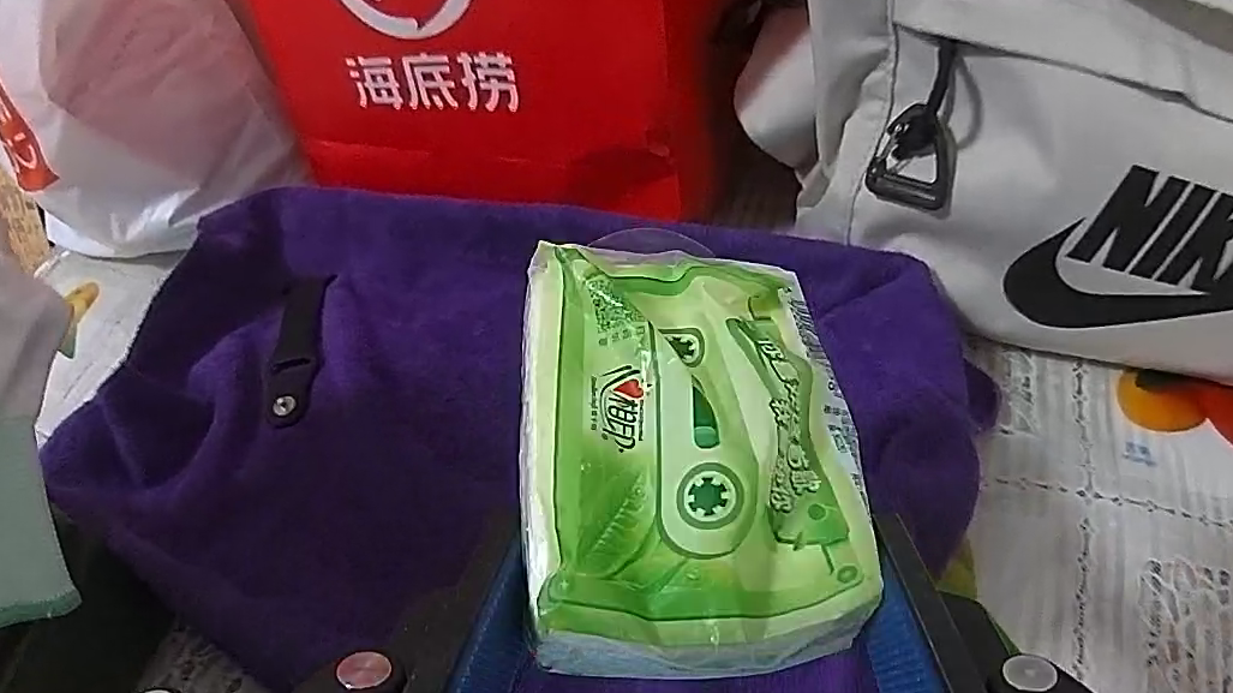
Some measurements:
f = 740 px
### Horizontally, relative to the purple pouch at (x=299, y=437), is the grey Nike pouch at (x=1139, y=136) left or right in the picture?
Right

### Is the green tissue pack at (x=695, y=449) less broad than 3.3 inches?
Yep

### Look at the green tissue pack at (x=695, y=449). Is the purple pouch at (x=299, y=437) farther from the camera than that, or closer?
Farther

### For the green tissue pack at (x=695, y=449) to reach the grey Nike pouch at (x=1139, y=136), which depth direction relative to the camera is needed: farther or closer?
Farther

